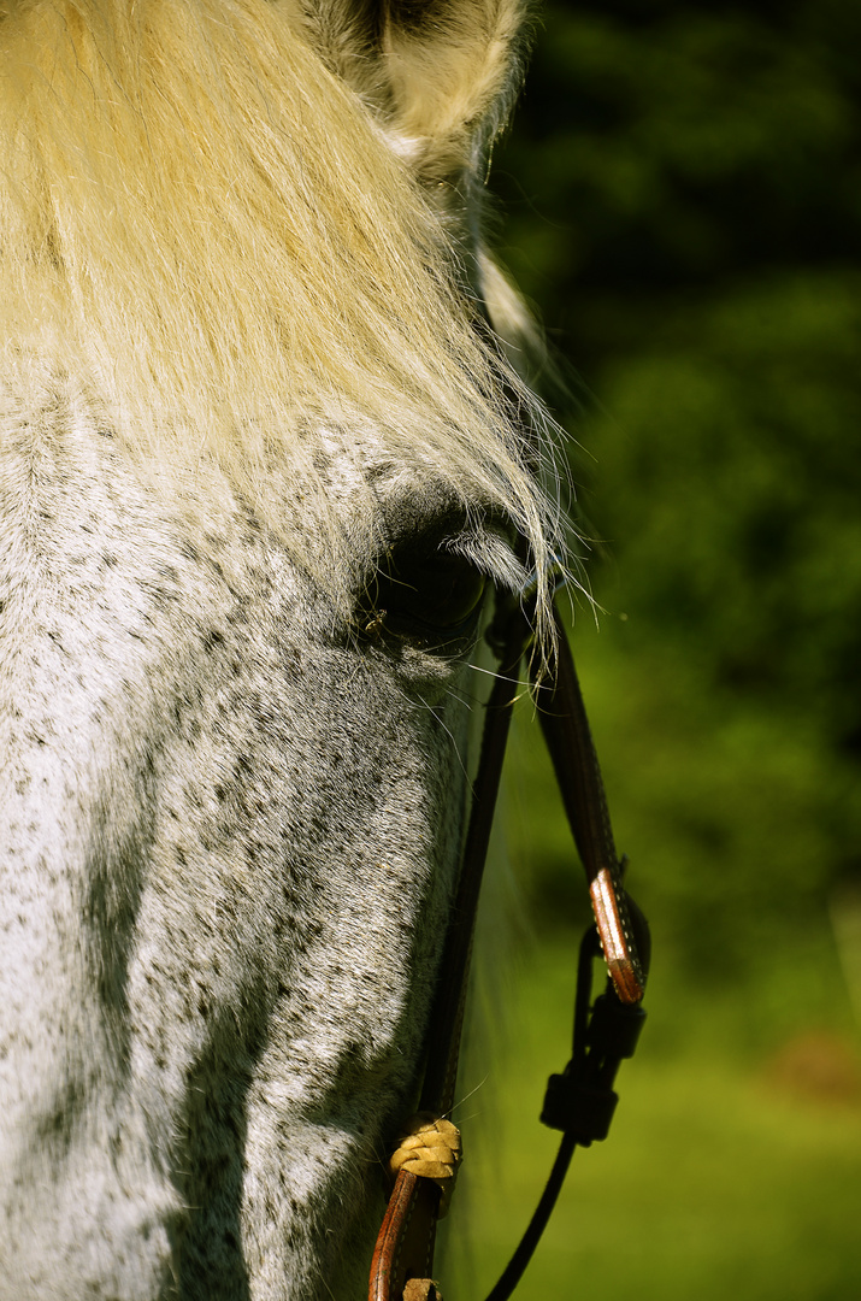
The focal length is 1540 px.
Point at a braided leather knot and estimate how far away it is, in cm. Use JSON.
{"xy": [429, 1152], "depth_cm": 45.3}
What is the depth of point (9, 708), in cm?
39.5
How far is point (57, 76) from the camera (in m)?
0.461
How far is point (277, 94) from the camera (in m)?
0.482
